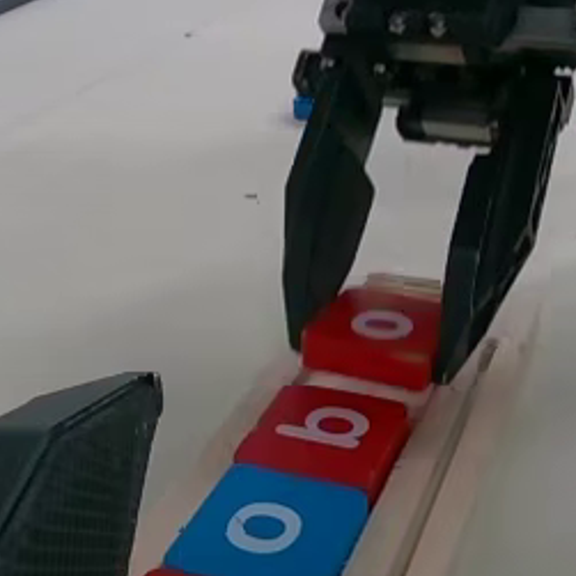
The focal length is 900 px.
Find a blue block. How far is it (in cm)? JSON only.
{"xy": [274, 533], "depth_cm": 18.3}
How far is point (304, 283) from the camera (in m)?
0.232
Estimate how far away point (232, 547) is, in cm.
17.9
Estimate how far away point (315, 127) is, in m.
0.225
